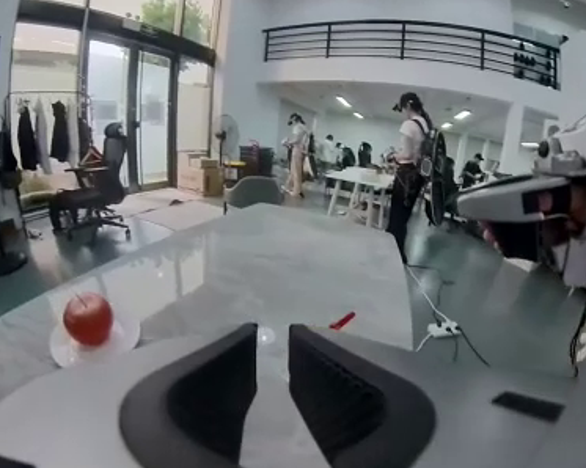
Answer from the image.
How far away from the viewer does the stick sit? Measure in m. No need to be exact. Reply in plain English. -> The estimated depth of the stick from the camera is 0.4m.
